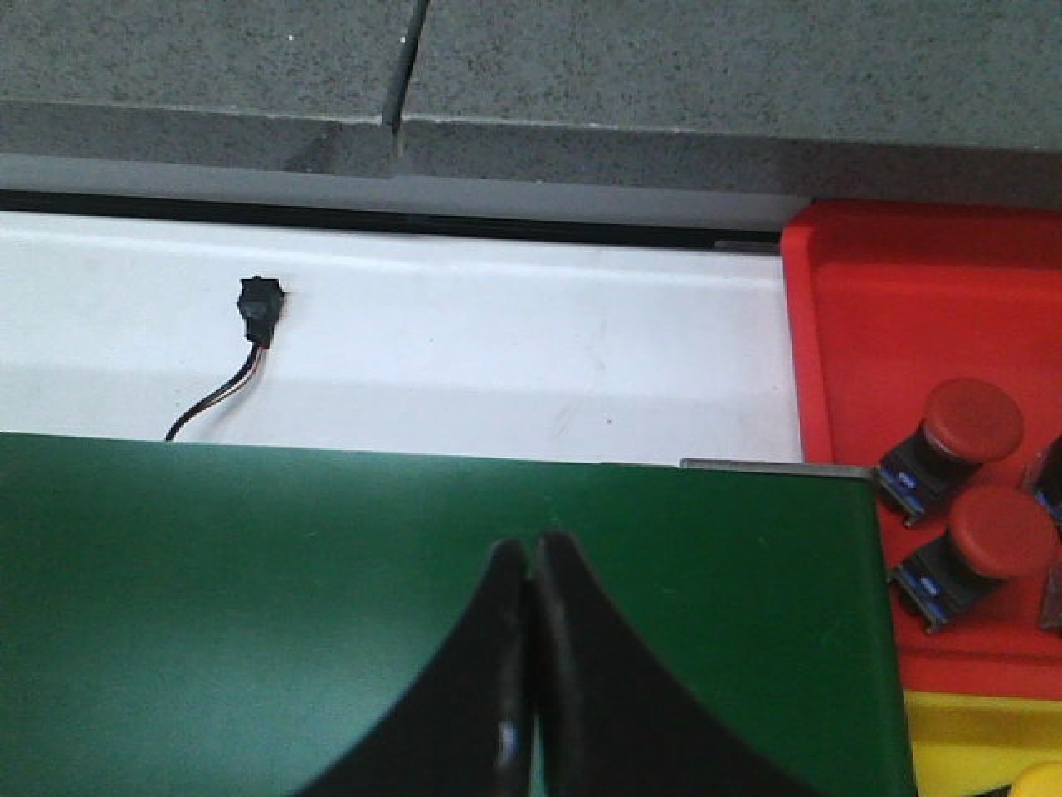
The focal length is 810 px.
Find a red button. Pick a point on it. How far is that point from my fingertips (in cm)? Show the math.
Where the fingertips would meet: pixel (547, 603), depth ≈ 11.7 cm
Red button: pixel (1004, 535), depth ≈ 30.2 cm
Ahead = object depth − fingertip depth = 30.2 − 11.7 = 18.5 cm
Right of the fingertips ≈ 17.2 cm
Down from the fingertips ≈ 2.5 cm
Total distance = √(ahead² + right² + down²) = √(18.5² + 17.2² + 2.5²) = 25.4 cm
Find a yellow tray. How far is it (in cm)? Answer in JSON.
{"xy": [971, 743], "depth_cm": 33.1}
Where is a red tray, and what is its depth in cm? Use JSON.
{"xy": [913, 298], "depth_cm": 45.0}
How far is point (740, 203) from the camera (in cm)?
45.0
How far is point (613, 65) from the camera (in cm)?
41.7
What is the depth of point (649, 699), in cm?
7.3
